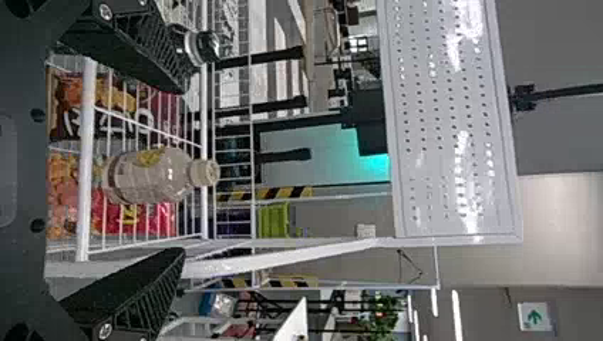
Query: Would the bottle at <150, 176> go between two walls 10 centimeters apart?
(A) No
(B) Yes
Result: (B)
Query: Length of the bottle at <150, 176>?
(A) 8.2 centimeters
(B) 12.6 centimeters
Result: (B)
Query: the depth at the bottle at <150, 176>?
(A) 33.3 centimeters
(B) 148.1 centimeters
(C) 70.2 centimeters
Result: (A)
